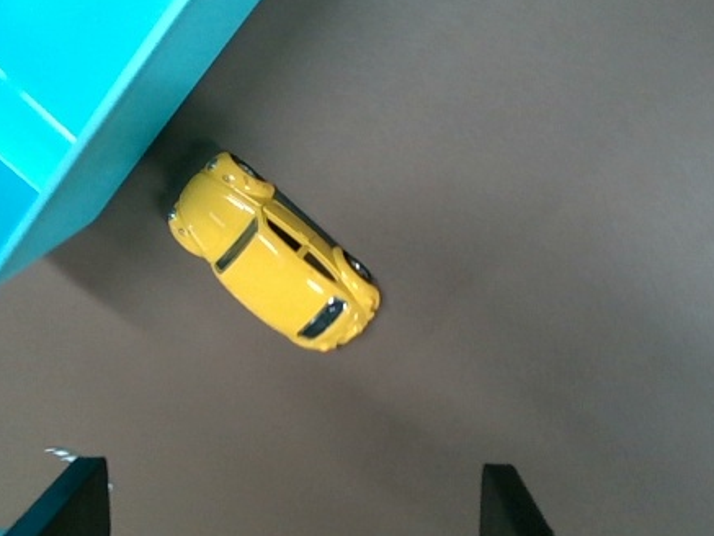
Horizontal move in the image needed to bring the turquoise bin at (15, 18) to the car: right.
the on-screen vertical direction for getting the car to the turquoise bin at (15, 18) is up
